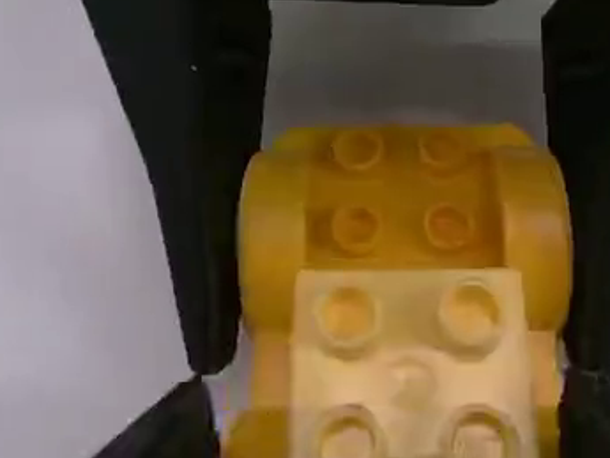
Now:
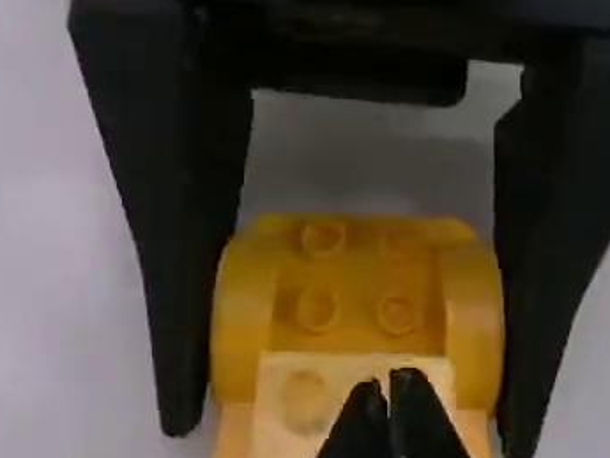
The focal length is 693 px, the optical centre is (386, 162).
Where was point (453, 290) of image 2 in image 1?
[512, 197]
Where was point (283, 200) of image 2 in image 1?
[311, 123]
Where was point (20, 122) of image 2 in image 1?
[21, 61]
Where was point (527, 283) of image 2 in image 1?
[600, 179]
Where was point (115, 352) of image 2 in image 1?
[140, 296]
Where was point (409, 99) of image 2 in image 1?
out of view
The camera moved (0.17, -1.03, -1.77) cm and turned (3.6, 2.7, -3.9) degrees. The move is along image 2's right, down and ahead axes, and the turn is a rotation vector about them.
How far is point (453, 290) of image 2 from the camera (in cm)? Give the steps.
In image 1: (512, 197)
Lens distortion: small
Corrected for the turn = (512, 197) rotated by (-3.6, -2.7, 3.9) degrees = (475, 248)
Parallax in y = 248 − 290 = -42 px
Pixels from centre = 248 − 162 = 86 px
Depth = (focal length × move down − pixels from centre × move ahead) ÷ parallax = (693 × (-1.03) − 86 × (-1.77)) ÷ (-42) = (-713.79 − (-152.22)) ÷ (-42) = -561.57 ÷ (-42) = 13.4 cm
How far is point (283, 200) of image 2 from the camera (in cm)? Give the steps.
In image 1: (311, 123)
Lens distortion: small
Corrected for the turn = (311, 123) rotated by (-3.6, -2.7, 3.9) degrees = (279, 160)
Parallax in y = 160 − 200 = -40 px
Pixels from centre = 160 − 162 = -2 px
Depth = (focal length × move down − pixels from centre × move ahead) ÷ parallax = (693 × (-1.03) − (-2) × (-1.77)) ÷ (-40) = (-713.79 − 3.54) ÷ (-40) = -717.33 ÷ (-40) = 17.9 cm
